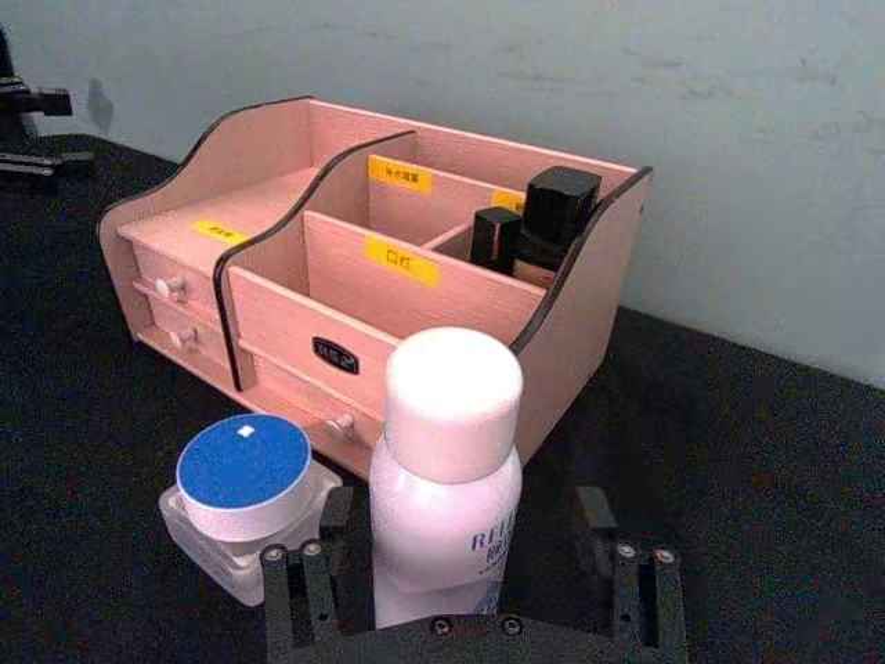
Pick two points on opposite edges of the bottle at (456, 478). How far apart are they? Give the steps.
True size: about 4.1 cm
Edge pixels: (369, 477), (520, 479)
Size in pixels = sqrt((520 - 369)^2 + (479 - 477)^2) = 151 px
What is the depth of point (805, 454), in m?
0.315
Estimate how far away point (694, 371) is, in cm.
37.7
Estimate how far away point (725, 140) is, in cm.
36.9
